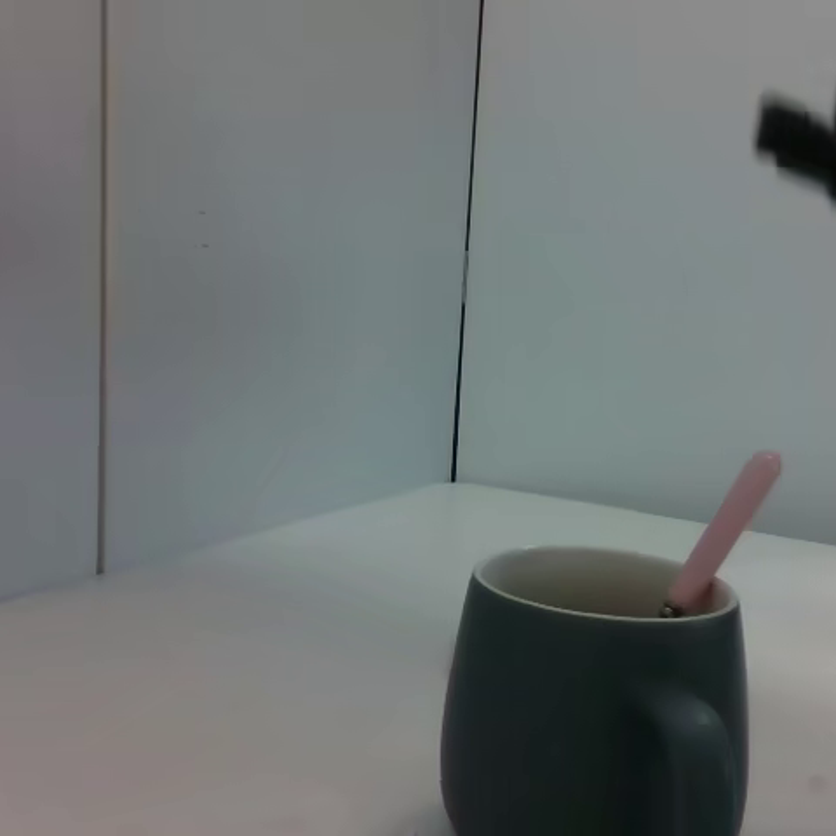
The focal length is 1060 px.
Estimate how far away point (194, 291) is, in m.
0.653
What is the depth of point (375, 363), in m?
0.833
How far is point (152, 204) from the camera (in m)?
0.615
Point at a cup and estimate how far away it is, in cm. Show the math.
Pixel: (589, 711)
Edge pixels: (448, 692), (744, 692)
Size in pixels = 744 − 448 = 296 px
Actual size ≈ 8.5 cm
Distance from the camera = focal length × actual size / size in pixels = 1060 × 8.5 / 296 = 30.4 cm
